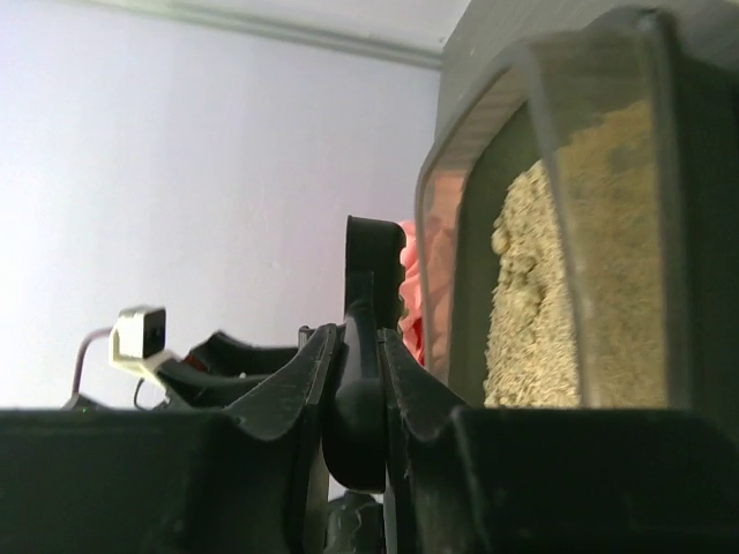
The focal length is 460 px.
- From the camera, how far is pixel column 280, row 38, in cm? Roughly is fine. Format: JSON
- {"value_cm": 83}
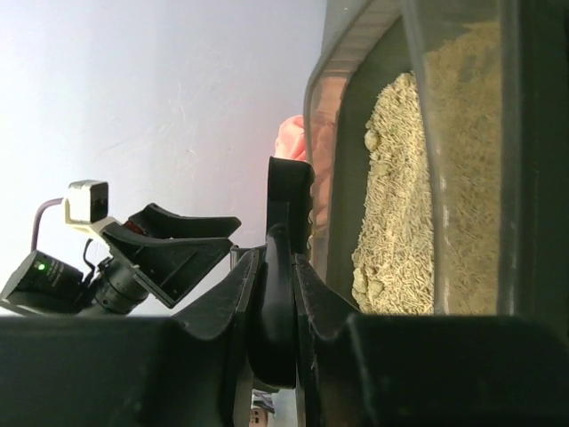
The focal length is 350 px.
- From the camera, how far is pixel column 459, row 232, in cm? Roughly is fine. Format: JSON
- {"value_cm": 18}
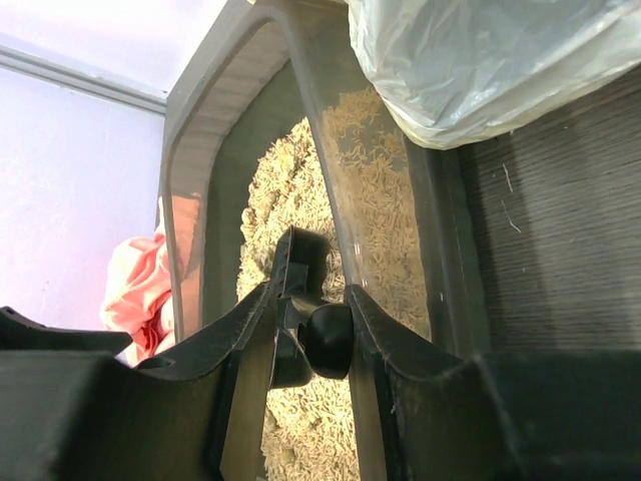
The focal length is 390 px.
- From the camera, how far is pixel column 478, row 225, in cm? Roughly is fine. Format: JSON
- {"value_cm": 21}
